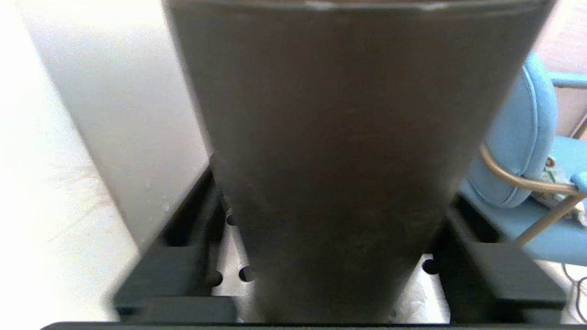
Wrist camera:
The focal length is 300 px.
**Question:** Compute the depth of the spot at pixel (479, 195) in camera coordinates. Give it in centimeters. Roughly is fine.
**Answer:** 73 centimeters

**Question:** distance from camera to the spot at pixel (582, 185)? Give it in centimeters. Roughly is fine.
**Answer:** 55 centimeters

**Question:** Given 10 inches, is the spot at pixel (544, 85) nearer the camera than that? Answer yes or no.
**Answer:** no

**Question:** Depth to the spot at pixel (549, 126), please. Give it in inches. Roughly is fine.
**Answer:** 20 inches

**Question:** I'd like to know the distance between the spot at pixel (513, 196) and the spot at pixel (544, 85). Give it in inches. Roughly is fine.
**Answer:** 10 inches

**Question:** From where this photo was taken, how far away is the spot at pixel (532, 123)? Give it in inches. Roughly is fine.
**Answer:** 20 inches

